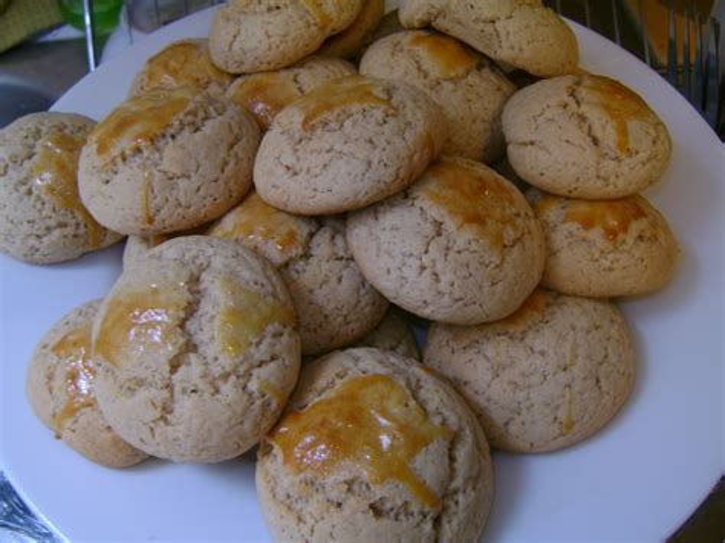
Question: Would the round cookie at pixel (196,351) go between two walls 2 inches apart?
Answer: nope

